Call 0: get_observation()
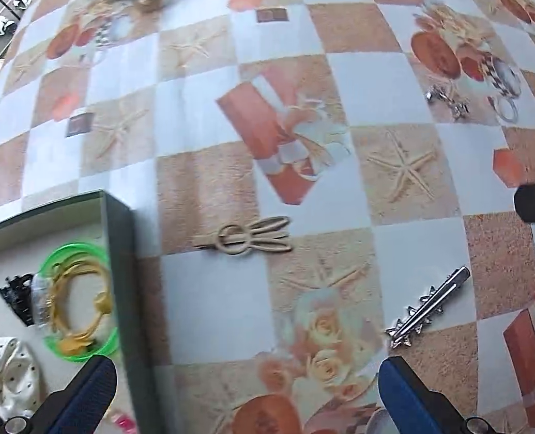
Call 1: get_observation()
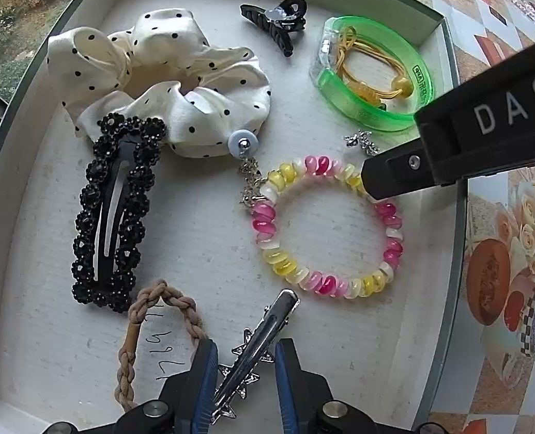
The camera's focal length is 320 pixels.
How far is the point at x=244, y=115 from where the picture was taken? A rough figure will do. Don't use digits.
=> one hundred thirty-three millimetres
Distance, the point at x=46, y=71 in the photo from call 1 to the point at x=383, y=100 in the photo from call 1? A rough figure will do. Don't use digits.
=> one hundred eighty-one millimetres
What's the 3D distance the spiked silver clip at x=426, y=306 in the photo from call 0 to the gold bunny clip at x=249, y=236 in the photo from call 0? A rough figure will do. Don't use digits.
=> one hundred twelve millimetres
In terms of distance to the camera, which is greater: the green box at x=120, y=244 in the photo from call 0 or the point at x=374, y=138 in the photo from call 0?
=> the point at x=374, y=138 in the photo from call 0
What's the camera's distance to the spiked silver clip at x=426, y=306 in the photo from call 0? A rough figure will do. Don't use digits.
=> one hundred sixty-three millimetres
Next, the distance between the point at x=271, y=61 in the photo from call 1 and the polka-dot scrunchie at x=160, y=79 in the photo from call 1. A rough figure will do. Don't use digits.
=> sixty-two millimetres
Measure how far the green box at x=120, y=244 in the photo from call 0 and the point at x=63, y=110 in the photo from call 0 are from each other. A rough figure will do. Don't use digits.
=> one hundred fifty-four millimetres
